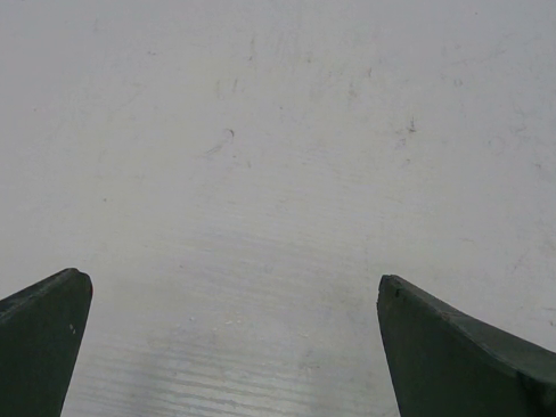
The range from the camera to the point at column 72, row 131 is 10.1 inches.
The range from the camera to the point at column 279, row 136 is 10.4 inches.
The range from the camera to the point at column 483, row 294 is 9.0 inches.
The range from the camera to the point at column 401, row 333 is 5.0 inches.
